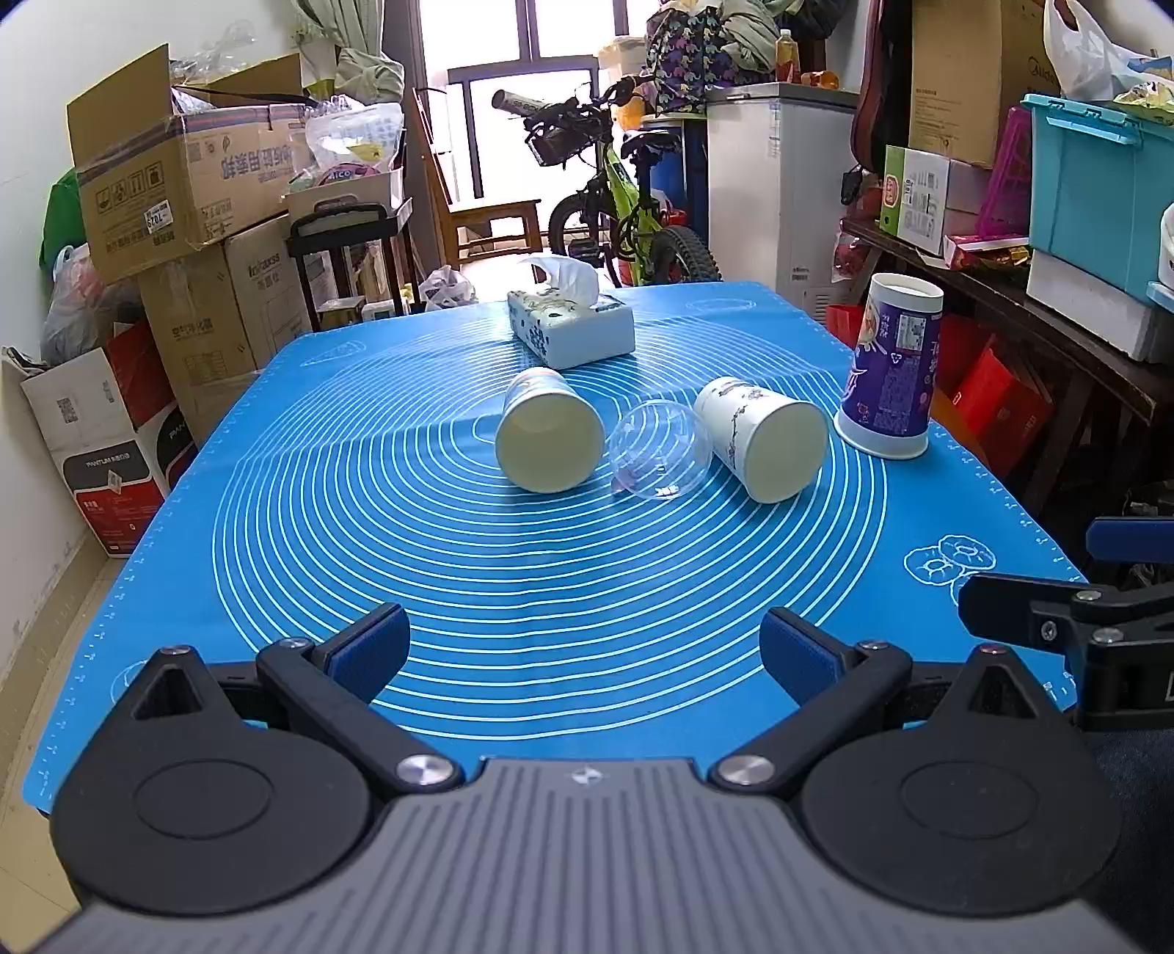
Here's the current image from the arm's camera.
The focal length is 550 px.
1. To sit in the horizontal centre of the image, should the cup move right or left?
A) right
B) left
B
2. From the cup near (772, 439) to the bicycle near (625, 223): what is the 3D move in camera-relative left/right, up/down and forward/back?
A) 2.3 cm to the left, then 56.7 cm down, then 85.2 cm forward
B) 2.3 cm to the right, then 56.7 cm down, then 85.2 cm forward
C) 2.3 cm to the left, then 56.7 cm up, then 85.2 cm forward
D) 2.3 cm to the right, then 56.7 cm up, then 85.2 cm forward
C
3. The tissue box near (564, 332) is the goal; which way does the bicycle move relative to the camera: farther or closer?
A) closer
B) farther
A
